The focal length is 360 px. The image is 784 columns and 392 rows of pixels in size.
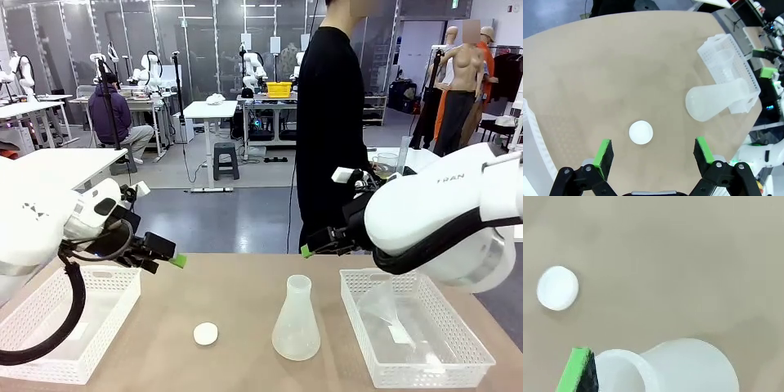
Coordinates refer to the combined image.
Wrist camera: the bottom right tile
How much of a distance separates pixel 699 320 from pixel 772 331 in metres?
0.075

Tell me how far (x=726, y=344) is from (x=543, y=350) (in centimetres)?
21.8

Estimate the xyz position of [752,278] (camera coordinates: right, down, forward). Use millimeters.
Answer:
(100, -15, 356)

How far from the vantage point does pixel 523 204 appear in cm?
50.0

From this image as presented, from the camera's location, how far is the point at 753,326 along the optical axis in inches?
13.55

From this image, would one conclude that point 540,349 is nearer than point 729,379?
No

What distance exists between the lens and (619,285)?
40.8 cm

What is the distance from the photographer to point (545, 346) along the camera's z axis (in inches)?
16.60

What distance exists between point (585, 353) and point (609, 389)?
80 mm

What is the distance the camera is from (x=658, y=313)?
38.2 centimetres

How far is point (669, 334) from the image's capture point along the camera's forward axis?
14.64 inches

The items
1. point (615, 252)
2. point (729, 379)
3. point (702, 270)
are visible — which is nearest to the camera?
point (729, 379)

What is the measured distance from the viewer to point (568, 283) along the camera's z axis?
0.422 meters

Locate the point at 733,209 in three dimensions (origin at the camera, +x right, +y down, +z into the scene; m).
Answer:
(0.088, -0.093, 0.383)

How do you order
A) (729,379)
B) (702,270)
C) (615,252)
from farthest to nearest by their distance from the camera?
(615,252) > (702,270) > (729,379)

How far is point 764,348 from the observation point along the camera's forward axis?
0.335 meters

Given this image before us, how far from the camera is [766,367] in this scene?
330mm

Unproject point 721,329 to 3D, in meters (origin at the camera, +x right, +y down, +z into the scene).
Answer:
(0.067, 0.036, 0.355)

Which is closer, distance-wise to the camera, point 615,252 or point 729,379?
point 729,379

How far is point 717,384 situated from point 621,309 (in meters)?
0.147

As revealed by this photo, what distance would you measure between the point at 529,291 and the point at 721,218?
0.849 feet

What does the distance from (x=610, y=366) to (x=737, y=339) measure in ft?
0.584
